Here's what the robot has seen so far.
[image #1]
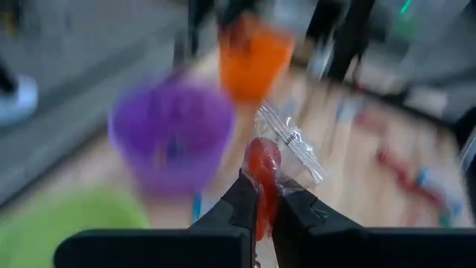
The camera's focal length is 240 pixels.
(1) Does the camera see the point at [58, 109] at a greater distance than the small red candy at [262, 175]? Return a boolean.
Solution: true
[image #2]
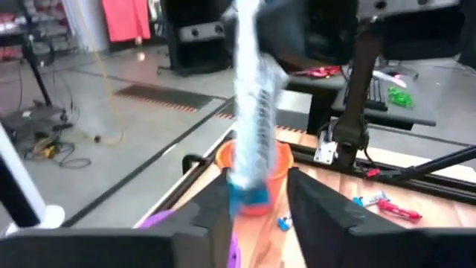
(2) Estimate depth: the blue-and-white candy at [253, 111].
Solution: about 9.8 cm
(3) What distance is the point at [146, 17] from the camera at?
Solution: about 509.7 cm
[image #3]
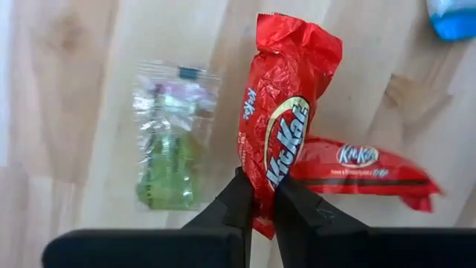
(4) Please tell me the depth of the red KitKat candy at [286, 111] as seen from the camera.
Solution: about 8.1 cm
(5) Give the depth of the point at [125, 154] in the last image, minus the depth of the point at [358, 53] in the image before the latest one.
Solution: -37.2 cm
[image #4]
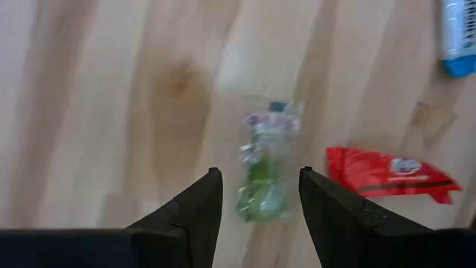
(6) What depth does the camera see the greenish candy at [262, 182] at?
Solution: about 14.9 cm
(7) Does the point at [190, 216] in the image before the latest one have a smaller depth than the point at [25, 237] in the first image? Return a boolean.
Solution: true
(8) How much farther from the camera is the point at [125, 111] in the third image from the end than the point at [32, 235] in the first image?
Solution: 276.9 cm
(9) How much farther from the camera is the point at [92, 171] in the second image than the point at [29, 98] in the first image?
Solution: 52.5 cm
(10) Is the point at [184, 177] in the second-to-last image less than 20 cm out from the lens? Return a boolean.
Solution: true
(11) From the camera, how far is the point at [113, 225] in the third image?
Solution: about 12.9 cm
